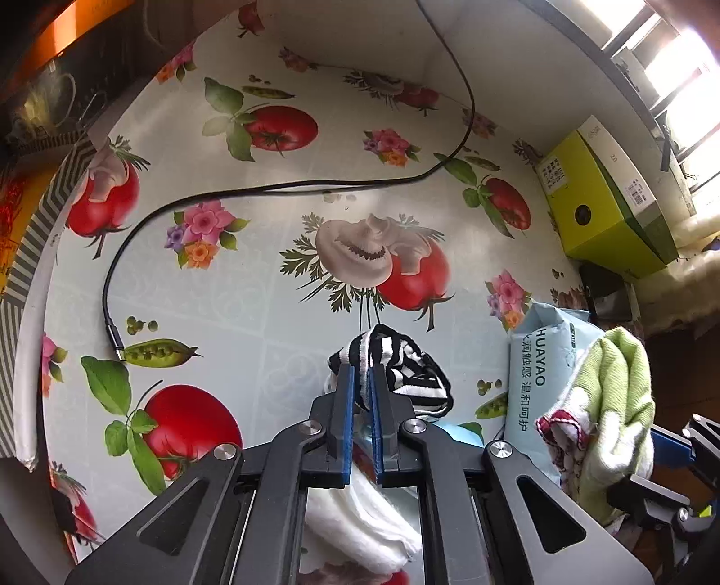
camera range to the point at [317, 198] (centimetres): 19.6
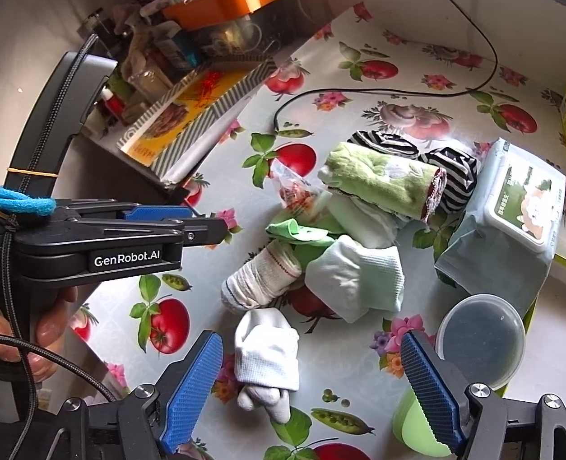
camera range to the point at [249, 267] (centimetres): 25.2
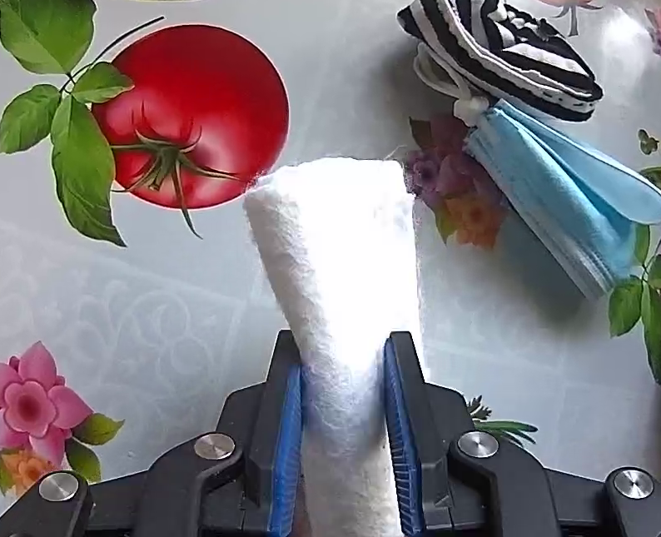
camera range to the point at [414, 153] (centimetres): 18.1
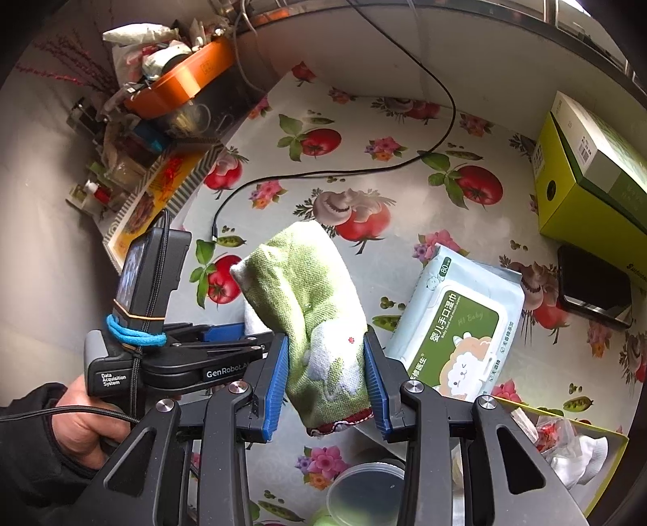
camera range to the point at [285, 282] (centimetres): 12.5
